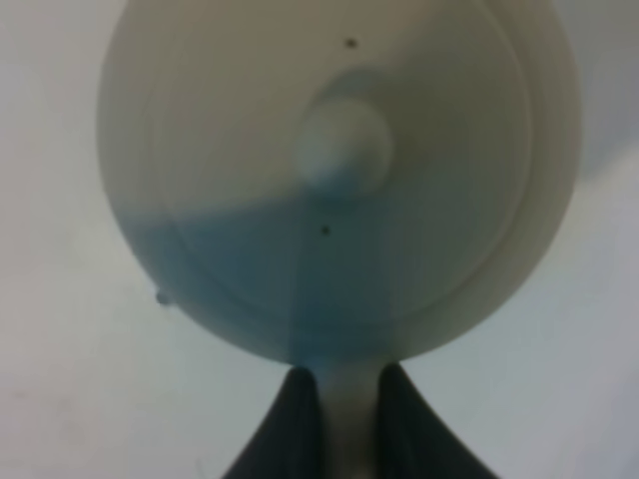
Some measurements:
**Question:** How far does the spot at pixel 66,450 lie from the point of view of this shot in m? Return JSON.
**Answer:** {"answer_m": 0.205}

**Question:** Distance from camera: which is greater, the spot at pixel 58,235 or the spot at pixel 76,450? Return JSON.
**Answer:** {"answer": "spot at pixel 76,450"}

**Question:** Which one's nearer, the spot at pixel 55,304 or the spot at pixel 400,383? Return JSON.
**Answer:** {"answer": "spot at pixel 400,383"}

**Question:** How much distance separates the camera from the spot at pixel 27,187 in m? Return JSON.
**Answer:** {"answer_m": 0.172}

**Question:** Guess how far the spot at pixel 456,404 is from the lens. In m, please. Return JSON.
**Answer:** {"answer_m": 0.207}

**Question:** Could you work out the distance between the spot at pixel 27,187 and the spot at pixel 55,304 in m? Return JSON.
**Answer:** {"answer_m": 0.037}

